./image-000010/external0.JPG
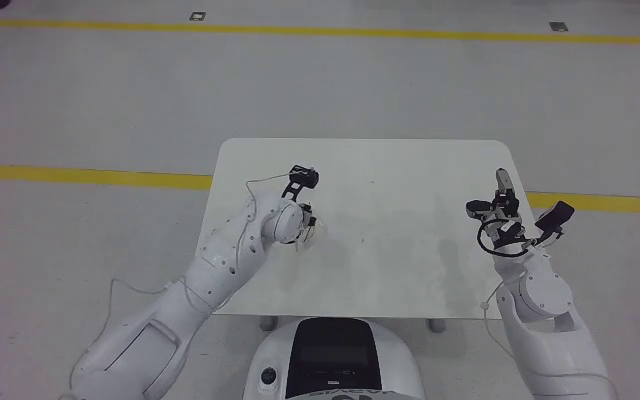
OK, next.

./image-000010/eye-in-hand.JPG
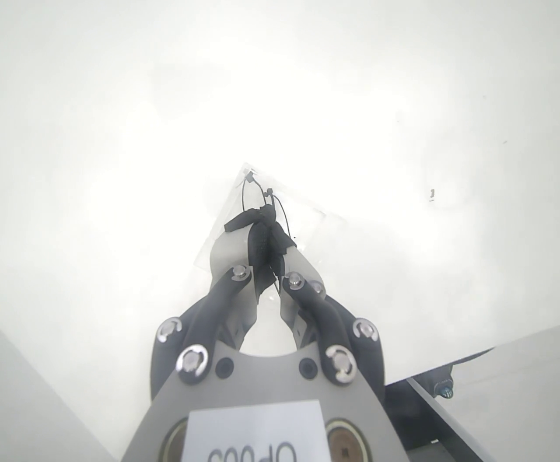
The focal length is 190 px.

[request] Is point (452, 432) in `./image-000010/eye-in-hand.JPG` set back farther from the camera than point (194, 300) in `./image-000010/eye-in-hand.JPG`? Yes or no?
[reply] yes
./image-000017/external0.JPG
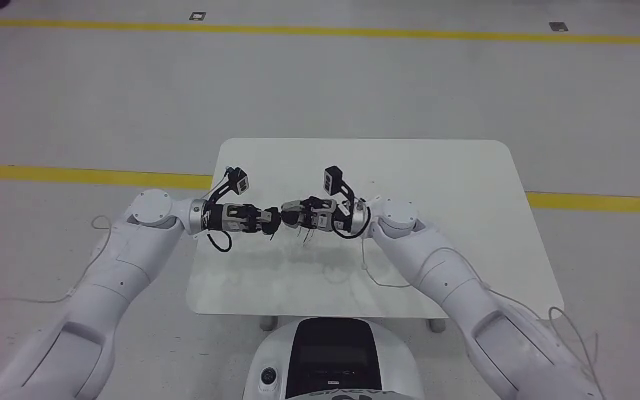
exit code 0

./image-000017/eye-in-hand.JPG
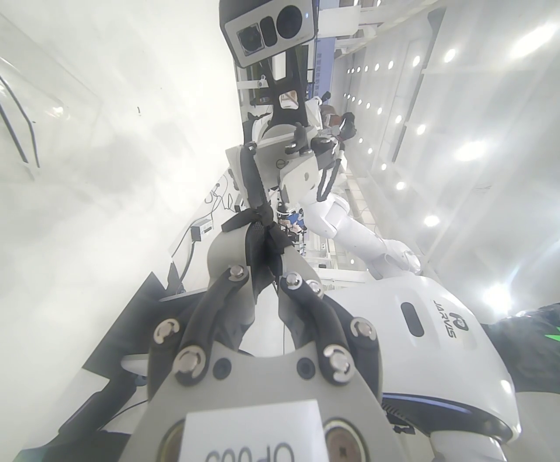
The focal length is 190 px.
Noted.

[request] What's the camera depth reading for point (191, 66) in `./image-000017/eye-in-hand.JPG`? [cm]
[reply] It's about 41.8 centimeters away.
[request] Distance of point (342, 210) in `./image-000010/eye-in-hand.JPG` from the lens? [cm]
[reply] 19.7 centimeters or so.
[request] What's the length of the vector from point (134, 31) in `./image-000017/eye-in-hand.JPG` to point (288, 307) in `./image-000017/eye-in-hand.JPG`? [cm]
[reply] That's roughly 42.0 centimeters.
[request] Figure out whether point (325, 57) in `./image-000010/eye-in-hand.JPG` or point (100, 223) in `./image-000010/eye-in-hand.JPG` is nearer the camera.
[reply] Point (325, 57) in `./image-000010/eye-in-hand.JPG` is in front.
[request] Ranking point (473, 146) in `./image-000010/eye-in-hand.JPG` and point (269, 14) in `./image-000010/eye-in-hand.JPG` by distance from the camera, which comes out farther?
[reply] I'd go with point (473, 146) in `./image-000010/eye-in-hand.JPG`.
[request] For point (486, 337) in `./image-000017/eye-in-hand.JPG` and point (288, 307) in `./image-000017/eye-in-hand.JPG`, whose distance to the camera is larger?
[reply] Point (486, 337) in `./image-000017/eye-in-hand.JPG` is further away.
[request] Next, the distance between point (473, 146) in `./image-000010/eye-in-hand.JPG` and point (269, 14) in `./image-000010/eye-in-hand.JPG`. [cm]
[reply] roughly 21.8 centimeters
